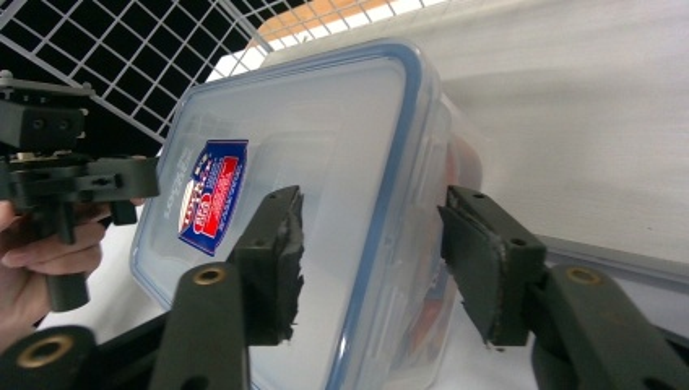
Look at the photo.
Can you tell how far the spot at pixel 465,114 is from the camera? (Unit: centimetres) Answer in JSON.

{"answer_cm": 18.4}

How much distance separates the camera from the spot at pixel 668,62? (Unit: centimetres) Answer in JSON.

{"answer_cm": 13.4}

I'm checking: the spot at pixel 36,260 further than 40 cm from the camera? Answer in JSON.

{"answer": false}

